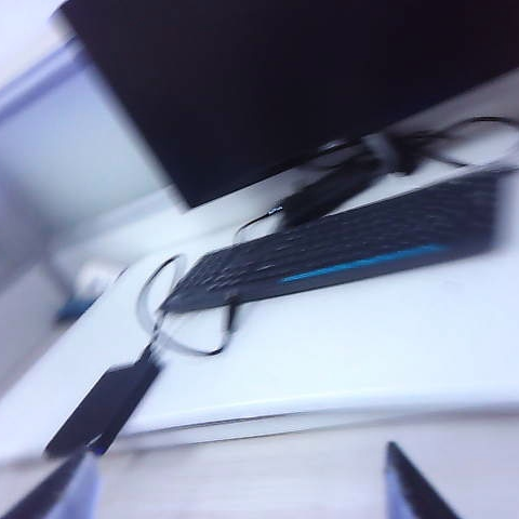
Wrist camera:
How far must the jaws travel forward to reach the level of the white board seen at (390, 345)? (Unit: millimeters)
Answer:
240 millimeters more.
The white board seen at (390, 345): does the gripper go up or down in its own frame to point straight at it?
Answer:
It's down.
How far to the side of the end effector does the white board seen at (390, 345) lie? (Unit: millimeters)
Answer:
Looks like 85 millimeters right.
